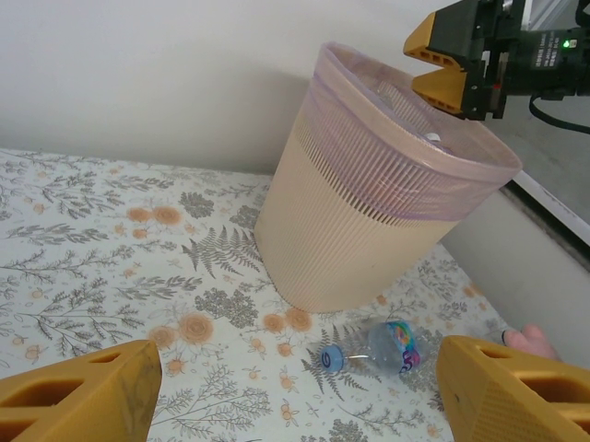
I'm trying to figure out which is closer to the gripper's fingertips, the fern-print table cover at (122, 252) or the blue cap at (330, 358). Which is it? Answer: The blue cap
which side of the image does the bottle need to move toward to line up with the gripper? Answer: Left
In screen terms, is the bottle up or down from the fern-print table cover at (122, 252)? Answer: Down
